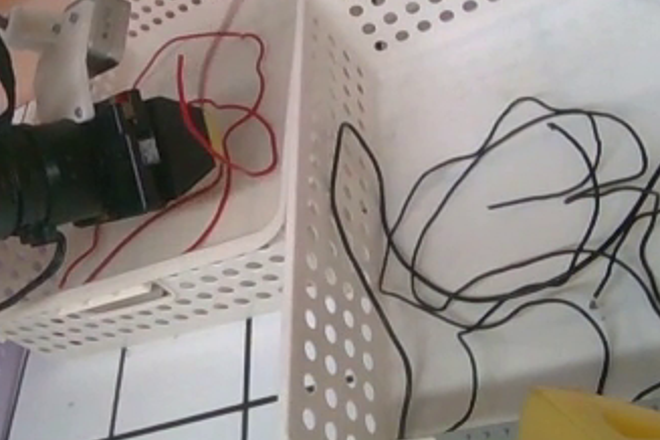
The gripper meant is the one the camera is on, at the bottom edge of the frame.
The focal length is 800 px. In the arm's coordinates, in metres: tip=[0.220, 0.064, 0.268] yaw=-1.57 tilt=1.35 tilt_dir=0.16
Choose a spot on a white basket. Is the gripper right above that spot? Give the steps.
White basket: at (410, 59)
Where the gripper would land: below the image
Offset right in the image ~ -0.027 m
Offset up in the image ~ 0.358 m
Image right, in the arm's axes = (cos(yaw), sin(yaw)) = (cos(-1.57), sin(-1.57)) = (0.001, -1.000)
Image up, in the arm's axes = (-sin(yaw), cos(yaw)) = (1.000, 0.001)
Move = offset right * image right + offset up * image up = -0.027 * (0.001, -1.000) + 0.358 * (1.000, 0.001) = (0.358, 0.027) m
Goal = tip + move = (0.220, 0.064) + (0.358, 0.027) = (0.578, 0.091) m
Length of the move = sqrt(0.358**2 + 0.027**2) = 0.359 m
Lined up (within 0.02 m)? 0.359 >= 0.02, so no
